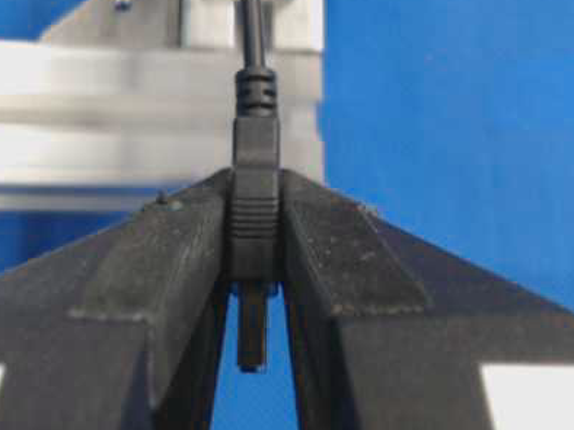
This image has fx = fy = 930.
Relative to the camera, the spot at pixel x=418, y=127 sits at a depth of 22 centimeters.
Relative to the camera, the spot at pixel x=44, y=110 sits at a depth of 18 centimeters.
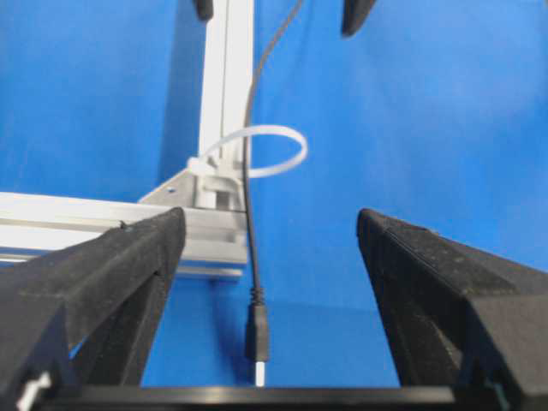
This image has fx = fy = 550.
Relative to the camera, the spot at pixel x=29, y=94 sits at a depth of 33 centimeters.
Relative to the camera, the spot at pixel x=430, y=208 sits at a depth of 35 centimeters.
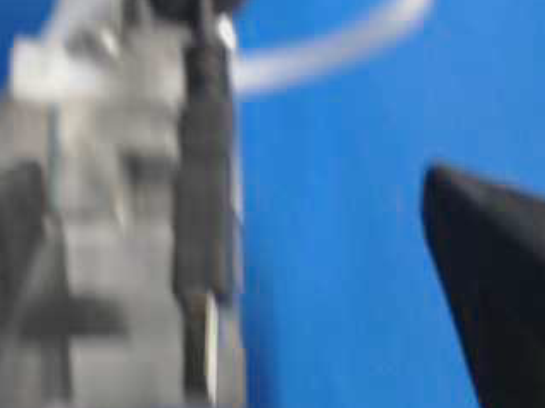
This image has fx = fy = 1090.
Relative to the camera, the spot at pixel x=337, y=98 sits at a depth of 20 centimeters.
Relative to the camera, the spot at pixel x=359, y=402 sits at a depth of 18 centimeters.
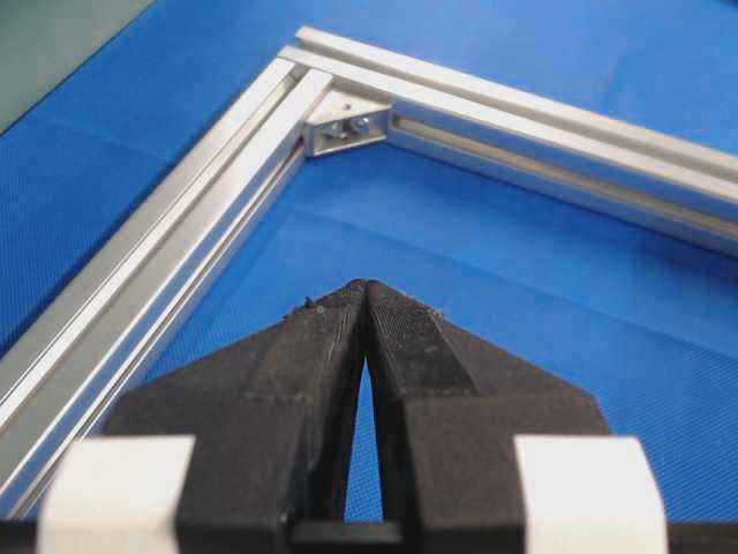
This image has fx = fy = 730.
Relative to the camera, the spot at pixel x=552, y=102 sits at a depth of 31 centimeters.
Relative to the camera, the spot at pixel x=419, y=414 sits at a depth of 7 centimeters.
